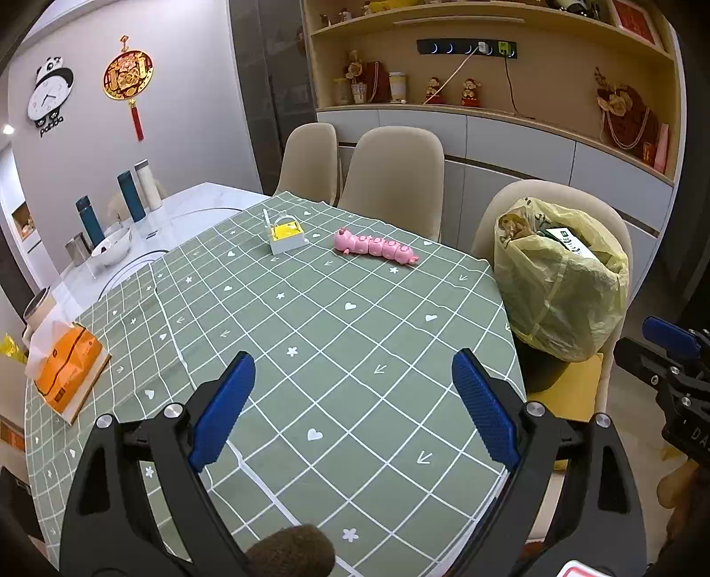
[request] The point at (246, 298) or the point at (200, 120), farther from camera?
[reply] point at (200, 120)
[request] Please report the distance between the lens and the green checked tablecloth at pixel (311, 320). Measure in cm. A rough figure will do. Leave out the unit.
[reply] 35
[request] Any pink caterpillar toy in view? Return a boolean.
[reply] true
